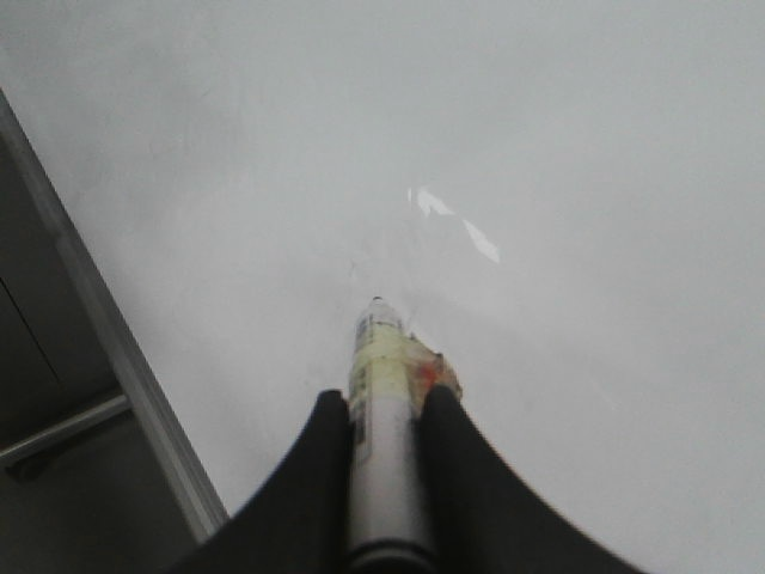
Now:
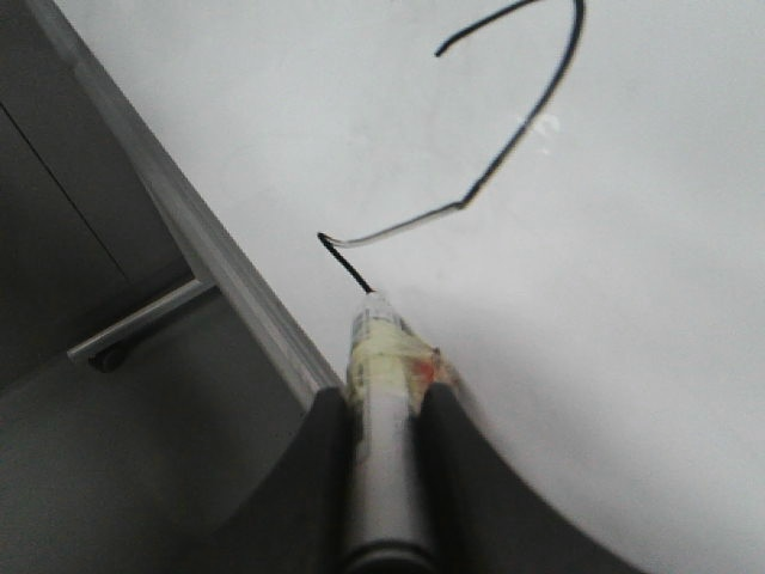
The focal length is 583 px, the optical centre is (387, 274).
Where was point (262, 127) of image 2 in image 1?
[240, 354]
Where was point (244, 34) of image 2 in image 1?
[235, 272]
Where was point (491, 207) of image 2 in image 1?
hidden
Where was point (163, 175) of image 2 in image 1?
[141, 372]
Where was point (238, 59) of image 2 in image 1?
[226, 291]
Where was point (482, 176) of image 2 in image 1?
hidden
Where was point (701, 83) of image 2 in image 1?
[584, 418]
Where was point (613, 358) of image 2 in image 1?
out of view
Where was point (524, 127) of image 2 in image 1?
hidden
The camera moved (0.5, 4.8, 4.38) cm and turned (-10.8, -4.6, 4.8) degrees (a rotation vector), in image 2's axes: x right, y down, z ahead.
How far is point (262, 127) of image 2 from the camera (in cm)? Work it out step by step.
In image 1: (240, 354)
Lens distortion: small
Corrected for the turn = (240, 354) rotated by (10.8, 4.6, -4.8) degrees = (293, 253)
Disparity in y = 253 - 127 = 126 px
Pixels from centre = 253 - 274 = -21 px
Depth = (focal length × move down - pixels from centre × move ahead) / disparity = (583 × 4.8 - (-21) × 4.38) / 126 = (2798.4 - (-91.98)) / 126 = 2890.38 / 126 = 22.9 cm
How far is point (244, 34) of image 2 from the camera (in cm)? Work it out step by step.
In image 1: (235, 272)
Lens distortion: small
Corrected for the turn = (235, 272) rotated by (10.8, 4.6, -4.8) degrees = (278, 173)
Disparity in y = 173 - 34 = 139 px
Pixels from centre = 173 - 274 = -101 px
Depth = (focal length × move down - pixels from centre × move ahead) / disparity = (583 × 4.8 - (-101) × 4.38) / 139 = (2798.4 - (-442.38)) / 139 = 3240.78 / 139 = 23.3 cm
